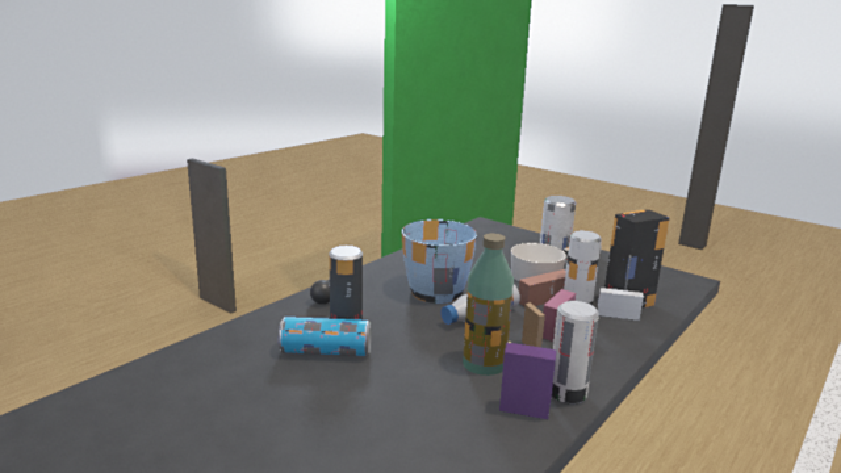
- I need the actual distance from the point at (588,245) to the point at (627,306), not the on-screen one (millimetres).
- 129 millimetres.
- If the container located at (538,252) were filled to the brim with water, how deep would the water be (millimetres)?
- 46 millimetres.
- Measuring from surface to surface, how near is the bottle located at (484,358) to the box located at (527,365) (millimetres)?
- 62 millimetres.
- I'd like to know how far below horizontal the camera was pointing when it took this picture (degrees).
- 20°.
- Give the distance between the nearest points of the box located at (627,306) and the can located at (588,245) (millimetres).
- 13 millimetres.
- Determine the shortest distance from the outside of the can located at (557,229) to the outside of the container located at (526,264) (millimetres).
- 57 millimetres.
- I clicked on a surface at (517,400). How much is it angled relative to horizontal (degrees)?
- 90°.
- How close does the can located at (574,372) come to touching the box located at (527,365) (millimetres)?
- 19 millimetres.
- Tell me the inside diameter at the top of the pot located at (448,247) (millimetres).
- 131 millimetres.
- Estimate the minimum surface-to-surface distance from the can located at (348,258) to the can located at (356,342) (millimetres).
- 29 millimetres.
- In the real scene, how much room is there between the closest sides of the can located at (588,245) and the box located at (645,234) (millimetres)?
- 24 millimetres.
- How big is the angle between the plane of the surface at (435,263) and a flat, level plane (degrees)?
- 84°.
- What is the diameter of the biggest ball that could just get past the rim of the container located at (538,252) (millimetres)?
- 104 millimetres.
